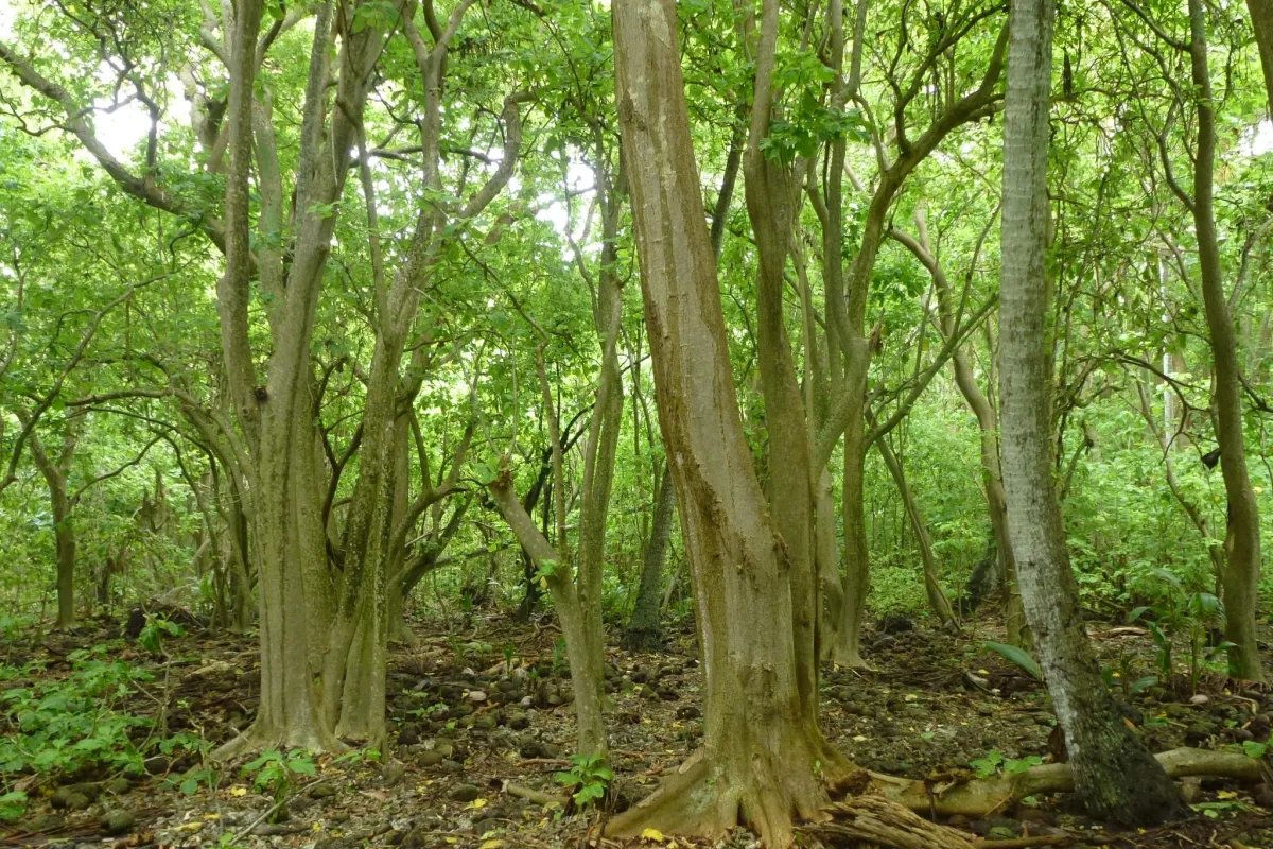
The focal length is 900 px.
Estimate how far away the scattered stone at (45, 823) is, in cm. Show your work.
Opposite edges: (21, 825), (64, 819)
True size ≈ 21.6 cm
Size in pixels = √((64 - 21)² + (825 - 819)²) = 43 px
Distance from the camera = focal length · true size / size in pixels = 900 · 21.6 / 43 = 452.1 cm
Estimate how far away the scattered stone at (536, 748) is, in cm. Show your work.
Opposite edges: (519, 750), (558, 750)
True size ≈ 24.9 cm
Size in pixels = 558 - 519 = 39 px
Distance from the camera = focal length · true size / size in pixels = 900 · 24.9 / 39 = 574.6 cm
